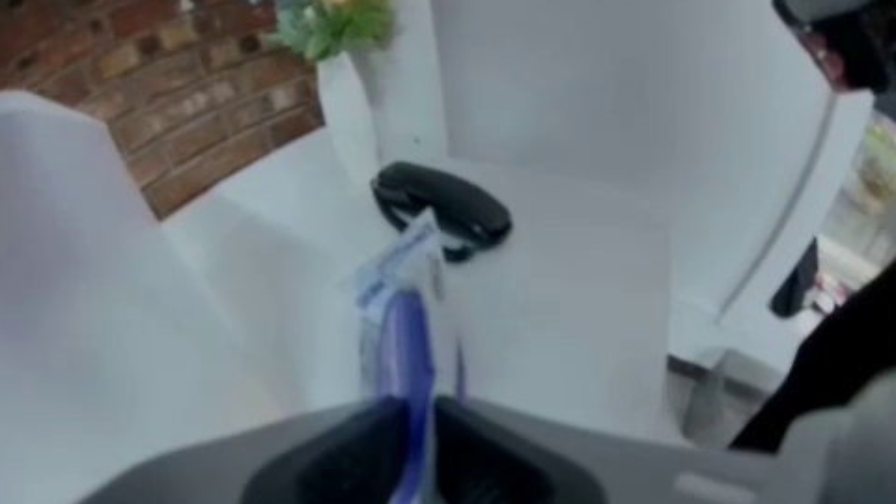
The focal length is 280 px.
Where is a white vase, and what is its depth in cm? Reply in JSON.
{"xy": [351, 116], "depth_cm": 41.4}
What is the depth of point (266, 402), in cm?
20.4
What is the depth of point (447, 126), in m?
0.466
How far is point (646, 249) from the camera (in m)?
0.270
